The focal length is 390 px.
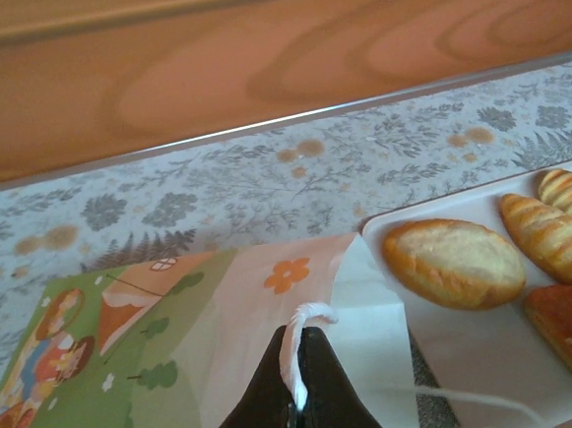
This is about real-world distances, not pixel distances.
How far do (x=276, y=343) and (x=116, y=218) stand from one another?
0.472 metres

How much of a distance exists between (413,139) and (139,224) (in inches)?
16.21

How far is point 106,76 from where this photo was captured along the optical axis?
1.678ft

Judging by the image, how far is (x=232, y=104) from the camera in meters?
0.603

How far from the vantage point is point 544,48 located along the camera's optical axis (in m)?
0.728

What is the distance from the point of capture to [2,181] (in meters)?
0.567

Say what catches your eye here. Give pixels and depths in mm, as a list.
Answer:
- oval roll (455, 263): 379 mm
- pinkish tray (468, 341): 383 mm

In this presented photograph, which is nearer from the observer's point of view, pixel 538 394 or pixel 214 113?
pixel 538 394

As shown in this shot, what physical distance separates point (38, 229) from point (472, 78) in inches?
28.75

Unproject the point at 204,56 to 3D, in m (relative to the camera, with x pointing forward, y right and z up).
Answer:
(0.535, -0.114, 0.220)

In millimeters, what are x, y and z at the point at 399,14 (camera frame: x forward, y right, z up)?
(583, 174, 308)

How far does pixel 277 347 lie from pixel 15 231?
53.5cm

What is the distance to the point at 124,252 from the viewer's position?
1.528ft

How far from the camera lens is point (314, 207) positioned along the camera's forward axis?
0.502 meters

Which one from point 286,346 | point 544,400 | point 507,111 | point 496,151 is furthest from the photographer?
point 507,111

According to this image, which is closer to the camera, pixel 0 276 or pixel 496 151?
pixel 0 276

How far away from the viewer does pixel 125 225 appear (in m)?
0.492

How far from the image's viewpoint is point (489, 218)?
477mm
